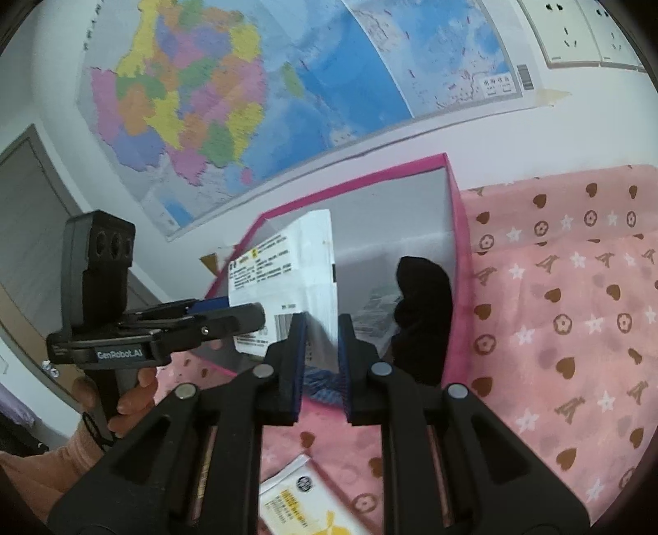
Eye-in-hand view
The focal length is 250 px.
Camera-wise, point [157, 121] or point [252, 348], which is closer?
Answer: point [252, 348]
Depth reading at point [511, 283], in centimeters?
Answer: 19.9 cm
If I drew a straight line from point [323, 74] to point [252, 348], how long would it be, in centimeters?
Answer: 28.1 cm
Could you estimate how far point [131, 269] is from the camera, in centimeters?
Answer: 117.2 cm
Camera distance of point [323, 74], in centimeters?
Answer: 22.9 cm
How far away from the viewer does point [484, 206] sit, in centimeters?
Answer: 24.5 cm
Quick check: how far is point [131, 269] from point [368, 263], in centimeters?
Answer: 142.4 cm
